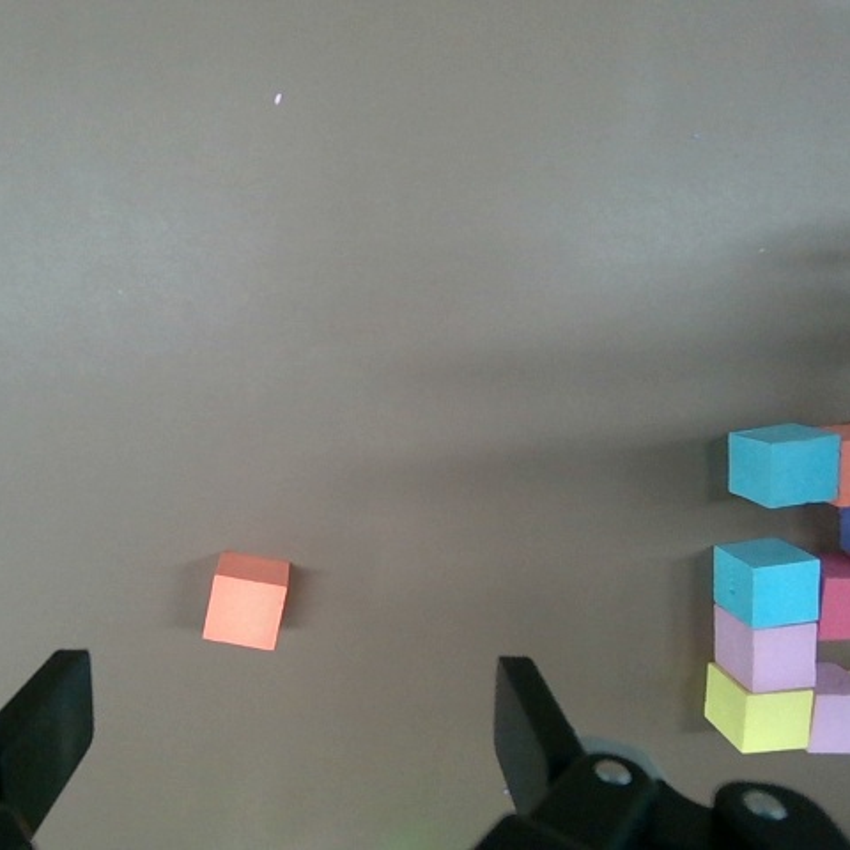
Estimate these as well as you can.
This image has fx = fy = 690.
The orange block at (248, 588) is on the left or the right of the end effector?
left
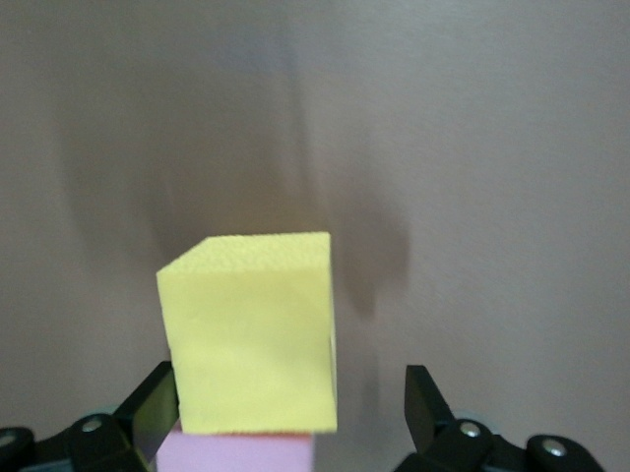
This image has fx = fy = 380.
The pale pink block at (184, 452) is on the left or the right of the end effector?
left
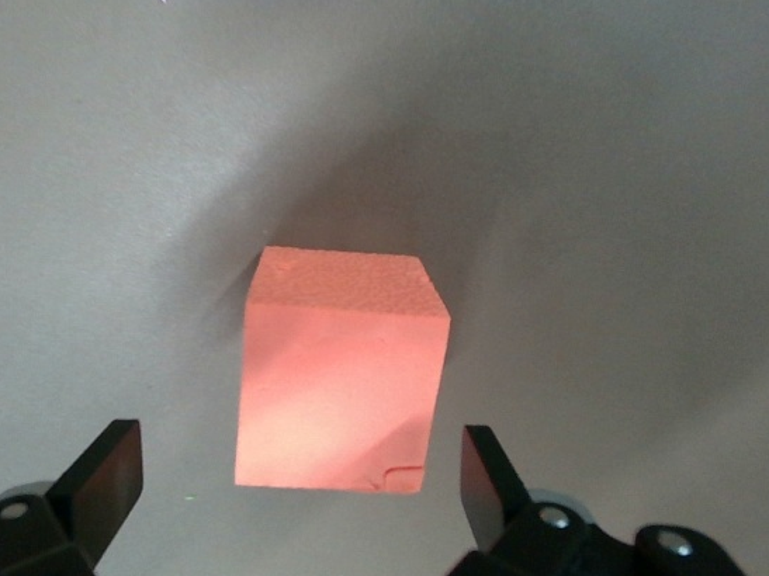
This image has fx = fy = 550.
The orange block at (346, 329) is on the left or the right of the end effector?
right
